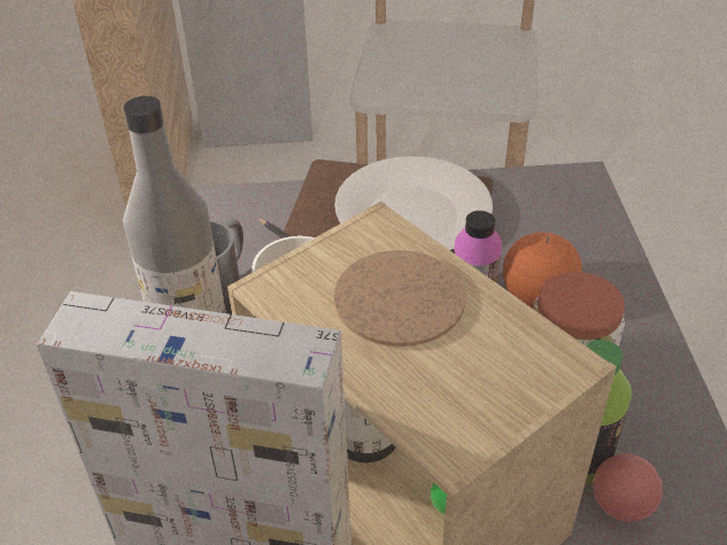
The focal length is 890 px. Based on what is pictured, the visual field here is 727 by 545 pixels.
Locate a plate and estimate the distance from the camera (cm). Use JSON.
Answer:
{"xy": [417, 194], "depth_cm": 111.0}

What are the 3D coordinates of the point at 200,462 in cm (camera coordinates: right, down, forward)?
(-11.0, 12.9, 60.4)

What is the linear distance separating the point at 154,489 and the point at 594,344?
36.7 centimetres

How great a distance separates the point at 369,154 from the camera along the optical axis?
2724 mm

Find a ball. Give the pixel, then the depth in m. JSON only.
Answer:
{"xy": [627, 488], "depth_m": 0.745}

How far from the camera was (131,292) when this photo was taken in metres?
2.302

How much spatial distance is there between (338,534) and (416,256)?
218 mm

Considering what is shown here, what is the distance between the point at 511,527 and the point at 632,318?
37.6 centimetres

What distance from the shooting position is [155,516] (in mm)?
668

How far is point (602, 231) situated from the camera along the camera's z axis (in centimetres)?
106.0

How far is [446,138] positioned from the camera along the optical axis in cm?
277.8

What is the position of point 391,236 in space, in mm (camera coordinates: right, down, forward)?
(22, -29, 725)

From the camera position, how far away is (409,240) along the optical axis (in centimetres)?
72.2

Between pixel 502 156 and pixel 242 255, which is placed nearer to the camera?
pixel 242 255

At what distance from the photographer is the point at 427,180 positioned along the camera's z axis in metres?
1.122

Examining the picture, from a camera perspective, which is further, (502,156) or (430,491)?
(502,156)

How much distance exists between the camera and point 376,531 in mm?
769

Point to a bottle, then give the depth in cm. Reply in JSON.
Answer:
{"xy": [167, 220], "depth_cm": 76.9}

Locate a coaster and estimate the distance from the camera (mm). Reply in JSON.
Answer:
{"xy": [400, 297], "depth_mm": 669}

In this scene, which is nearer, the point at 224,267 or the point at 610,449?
the point at 610,449

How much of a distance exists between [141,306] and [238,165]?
2.161 m
